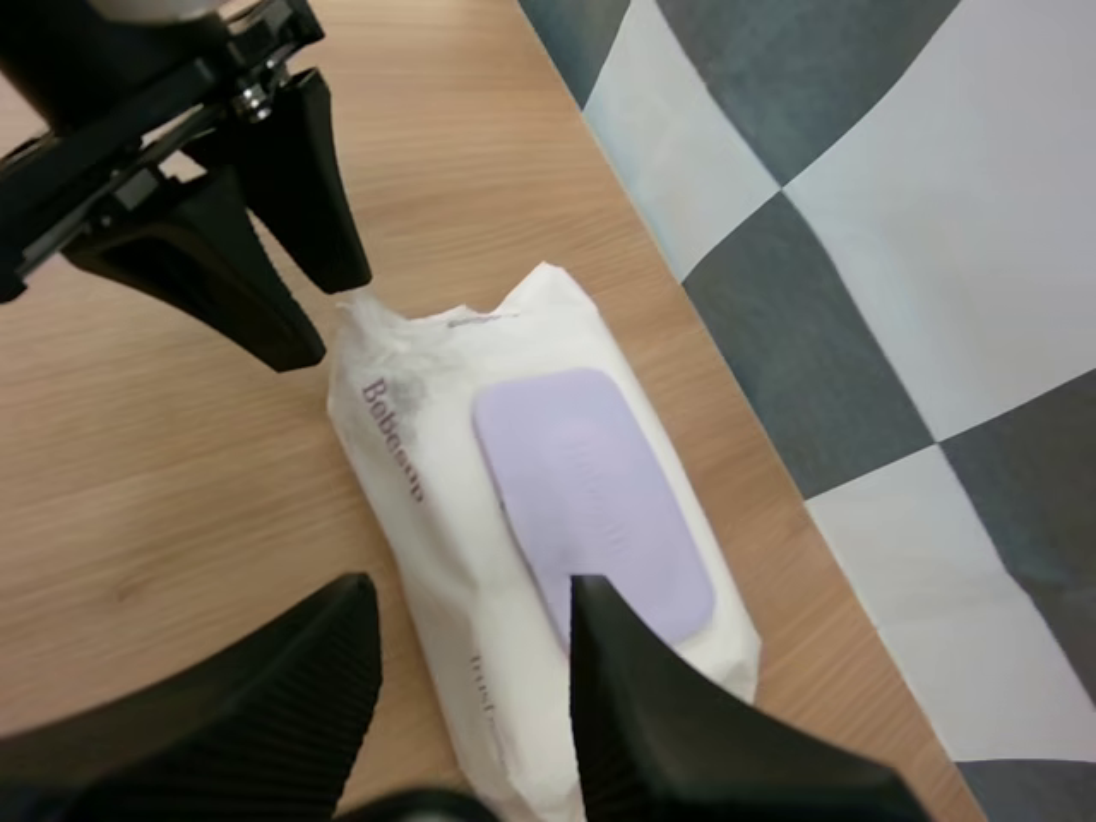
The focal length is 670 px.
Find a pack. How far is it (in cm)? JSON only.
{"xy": [411, 499], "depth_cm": 24.1}
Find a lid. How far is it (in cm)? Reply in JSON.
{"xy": [591, 499], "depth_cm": 24.7}
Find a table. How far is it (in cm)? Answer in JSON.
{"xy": [173, 499], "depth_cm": 25.3}
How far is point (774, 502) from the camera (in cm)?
38.3
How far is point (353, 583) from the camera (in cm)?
11.1
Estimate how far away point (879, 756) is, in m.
0.339
